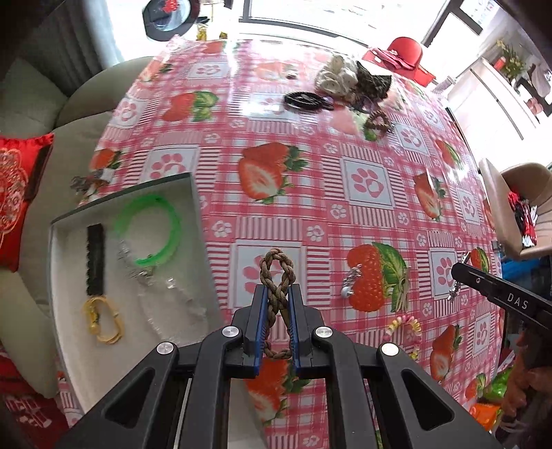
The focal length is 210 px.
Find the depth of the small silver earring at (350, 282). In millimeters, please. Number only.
216
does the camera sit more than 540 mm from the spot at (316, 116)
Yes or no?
No.
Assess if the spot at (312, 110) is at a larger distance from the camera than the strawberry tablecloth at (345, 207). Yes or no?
Yes.
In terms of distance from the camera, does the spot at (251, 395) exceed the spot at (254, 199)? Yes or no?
No.
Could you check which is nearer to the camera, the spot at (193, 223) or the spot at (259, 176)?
spot at (193, 223)
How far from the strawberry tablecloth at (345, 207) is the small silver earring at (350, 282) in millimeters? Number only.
87
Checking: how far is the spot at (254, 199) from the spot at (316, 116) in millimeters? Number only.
175
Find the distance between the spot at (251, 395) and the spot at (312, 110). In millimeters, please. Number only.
382
